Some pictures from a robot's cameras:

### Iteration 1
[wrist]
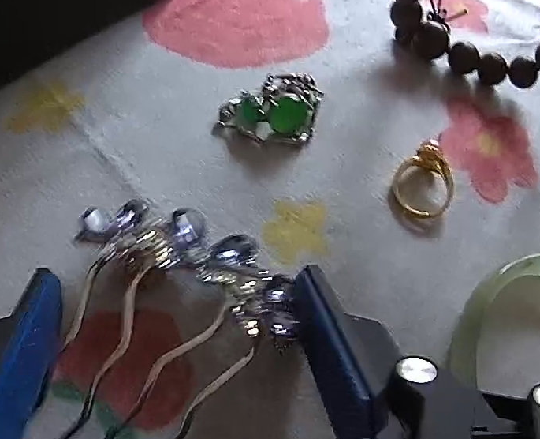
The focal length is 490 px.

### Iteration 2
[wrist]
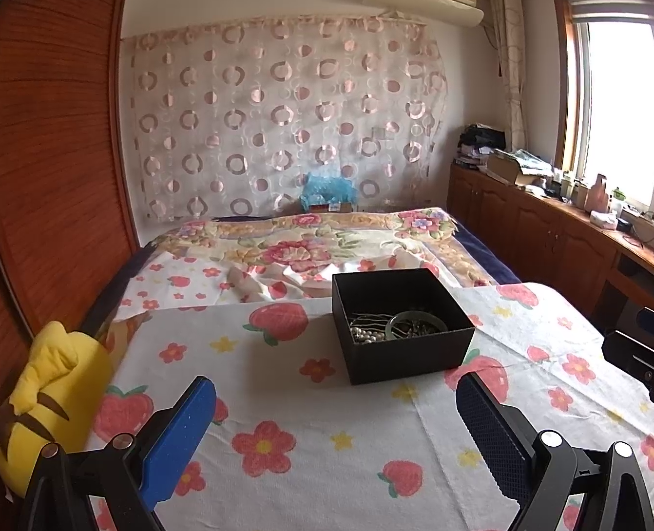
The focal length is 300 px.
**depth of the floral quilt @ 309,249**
47.8 inches

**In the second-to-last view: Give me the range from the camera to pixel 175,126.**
6.0 inches

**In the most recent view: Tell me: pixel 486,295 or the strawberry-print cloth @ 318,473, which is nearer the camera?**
the strawberry-print cloth @ 318,473

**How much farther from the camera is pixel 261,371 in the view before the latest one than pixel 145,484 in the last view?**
2.9 inches

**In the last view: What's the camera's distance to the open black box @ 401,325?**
13.3 inches

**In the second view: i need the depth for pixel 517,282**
38.5 inches

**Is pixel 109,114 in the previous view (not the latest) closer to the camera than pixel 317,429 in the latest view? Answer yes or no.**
yes

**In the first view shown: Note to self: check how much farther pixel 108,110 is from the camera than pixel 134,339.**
1.2 inches

